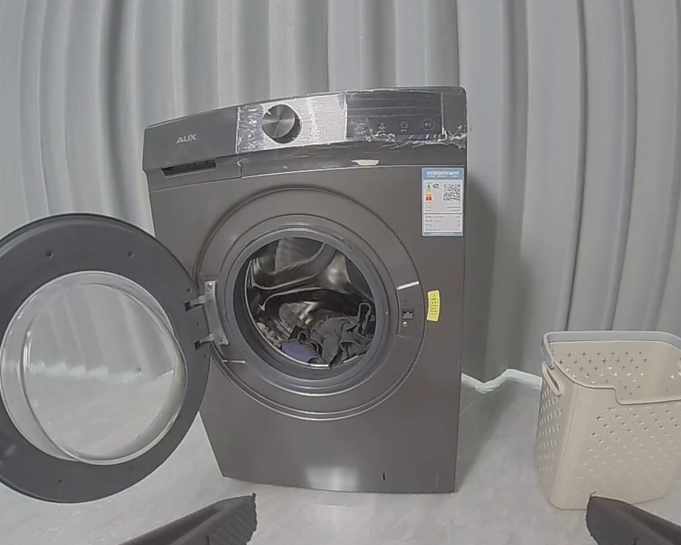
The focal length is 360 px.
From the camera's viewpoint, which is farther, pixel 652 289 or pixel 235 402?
pixel 652 289

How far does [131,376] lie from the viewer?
147.0cm

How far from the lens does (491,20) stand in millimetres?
908

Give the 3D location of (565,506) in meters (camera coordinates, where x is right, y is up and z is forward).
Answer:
(0.487, -0.518, 0.576)

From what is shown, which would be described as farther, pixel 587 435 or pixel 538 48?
pixel 538 48

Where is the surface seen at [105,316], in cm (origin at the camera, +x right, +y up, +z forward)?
(-102.4, -16.1, 142.9)

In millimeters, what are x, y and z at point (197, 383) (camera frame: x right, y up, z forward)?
(-285, -207, 663)

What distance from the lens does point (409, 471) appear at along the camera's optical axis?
70.0 cm

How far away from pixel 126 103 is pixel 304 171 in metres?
1.06

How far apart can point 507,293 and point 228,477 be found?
101.2 centimetres

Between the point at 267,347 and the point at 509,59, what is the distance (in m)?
1.06

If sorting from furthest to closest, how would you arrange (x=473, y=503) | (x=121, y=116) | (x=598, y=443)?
1. (x=121, y=116)
2. (x=473, y=503)
3. (x=598, y=443)

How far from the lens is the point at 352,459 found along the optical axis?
0.72 m

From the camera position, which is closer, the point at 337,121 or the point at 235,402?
the point at 337,121

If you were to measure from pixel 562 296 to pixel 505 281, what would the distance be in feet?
0.73

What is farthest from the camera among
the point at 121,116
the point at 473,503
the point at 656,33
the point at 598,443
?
the point at 121,116

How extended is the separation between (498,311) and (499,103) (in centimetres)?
67.0

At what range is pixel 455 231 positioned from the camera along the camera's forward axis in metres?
0.56

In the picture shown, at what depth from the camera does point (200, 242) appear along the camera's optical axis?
678mm

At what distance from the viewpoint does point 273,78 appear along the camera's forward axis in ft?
3.63

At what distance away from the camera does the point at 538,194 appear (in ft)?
3.39

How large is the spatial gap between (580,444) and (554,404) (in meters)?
0.10

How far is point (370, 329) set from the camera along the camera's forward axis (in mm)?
740
